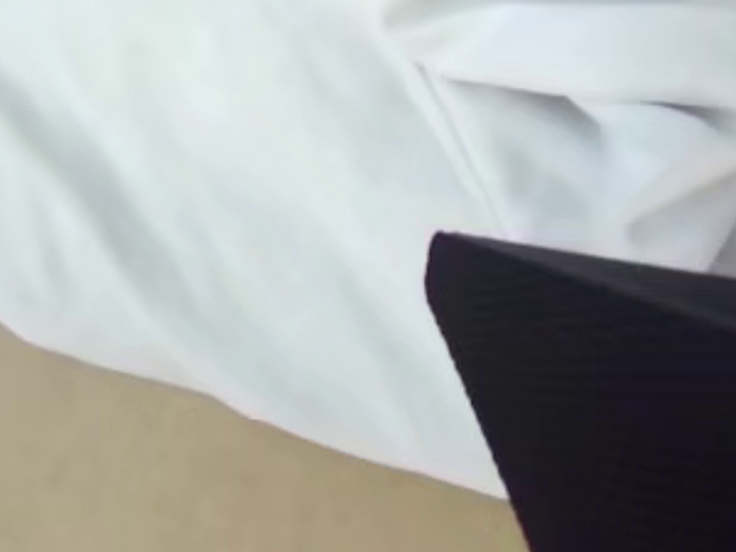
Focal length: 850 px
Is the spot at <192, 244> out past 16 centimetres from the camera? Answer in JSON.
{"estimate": true}

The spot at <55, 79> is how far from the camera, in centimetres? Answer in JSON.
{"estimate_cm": 28.3}

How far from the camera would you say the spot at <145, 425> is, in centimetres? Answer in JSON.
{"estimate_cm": 29.2}

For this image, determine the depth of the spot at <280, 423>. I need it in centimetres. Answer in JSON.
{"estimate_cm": 28.6}

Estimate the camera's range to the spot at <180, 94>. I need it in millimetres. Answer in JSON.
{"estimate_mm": 276}

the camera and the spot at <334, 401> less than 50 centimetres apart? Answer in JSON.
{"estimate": true}

